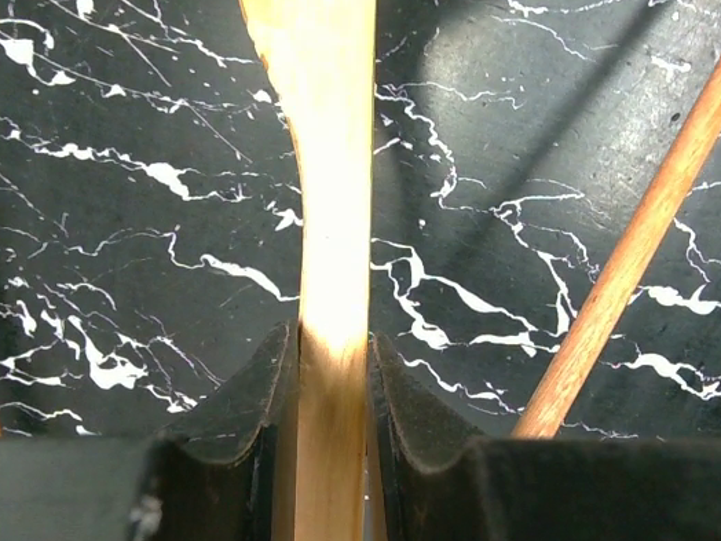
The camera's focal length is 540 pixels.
How much distance separates the camera from the spot at (165, 136)?
28.4 cm
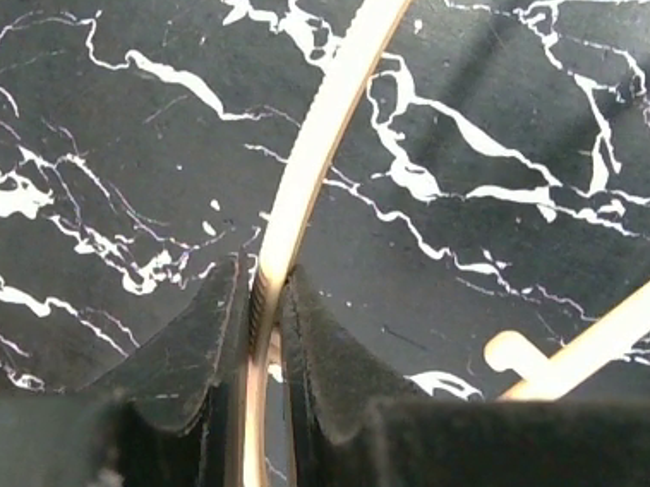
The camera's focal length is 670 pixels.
How much distance separates the camera from the spot at (218, 186)?
28.4 cm
